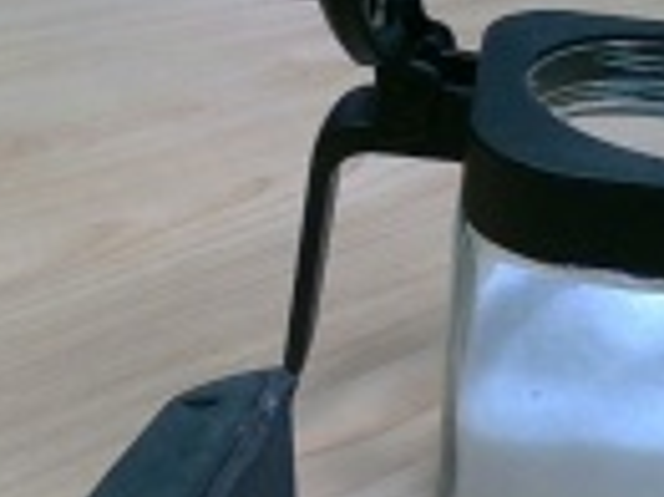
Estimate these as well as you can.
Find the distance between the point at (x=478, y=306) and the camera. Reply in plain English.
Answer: The depth is 0.179m.
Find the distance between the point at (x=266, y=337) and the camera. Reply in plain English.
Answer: Roughly 0.263m.
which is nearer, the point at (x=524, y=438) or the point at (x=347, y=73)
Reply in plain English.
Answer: The nearer one is the point at (x=524, y=438).
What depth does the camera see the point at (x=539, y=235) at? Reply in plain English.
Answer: The camera is 0.159m from the point at (x=539, y=235).
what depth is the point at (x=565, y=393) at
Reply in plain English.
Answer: It's 0.176m away.
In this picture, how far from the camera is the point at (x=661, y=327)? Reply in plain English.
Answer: 0.164m, roughly.
